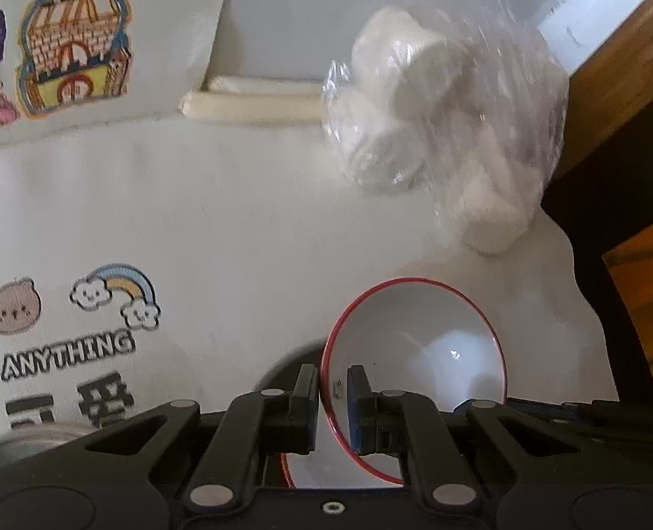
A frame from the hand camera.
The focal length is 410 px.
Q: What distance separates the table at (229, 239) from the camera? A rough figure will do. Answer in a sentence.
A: Relative to the camera, the table at (229, 239) sits at a depth of 0.27 meters.
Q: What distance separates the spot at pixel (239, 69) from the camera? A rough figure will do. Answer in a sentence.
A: Relative to the camera, the spot at pixel (239, 69) sits at a depth of 0.30 meters.
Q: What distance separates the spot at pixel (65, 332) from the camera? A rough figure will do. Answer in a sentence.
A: Relative to the camera, the spot at pixel (65, 332) sits at a depth of 0.21 meters.
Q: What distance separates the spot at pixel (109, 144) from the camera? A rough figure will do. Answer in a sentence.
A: Relative to the camera, the spot at pixel (109, 144) sits at a depth of 0.27 meters.
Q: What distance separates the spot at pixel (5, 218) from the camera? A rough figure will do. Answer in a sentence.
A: Relative to the camera, the spot at pixel (5, 218) sits at a depth of 0.22 meters.
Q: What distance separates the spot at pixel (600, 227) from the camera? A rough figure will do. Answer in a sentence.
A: Relative to the camera, the spot at pixel (600, 227) sits at a depth of 0.54 meters.
